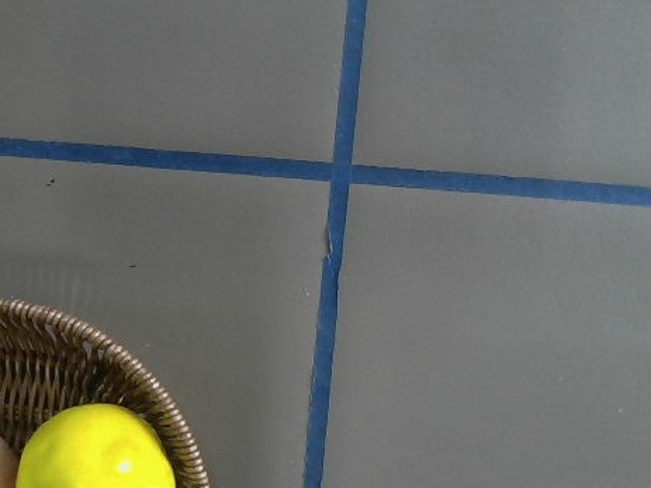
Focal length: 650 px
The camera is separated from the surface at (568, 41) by 346 millimeters.
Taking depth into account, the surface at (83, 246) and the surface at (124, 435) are 110 millimeters apart.
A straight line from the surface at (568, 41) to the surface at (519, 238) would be 105 millimeters long.
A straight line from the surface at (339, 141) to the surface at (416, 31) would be 70 millimeters long.
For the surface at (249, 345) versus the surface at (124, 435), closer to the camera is the surface at (124, 435).
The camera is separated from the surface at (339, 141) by 351 millimeters.
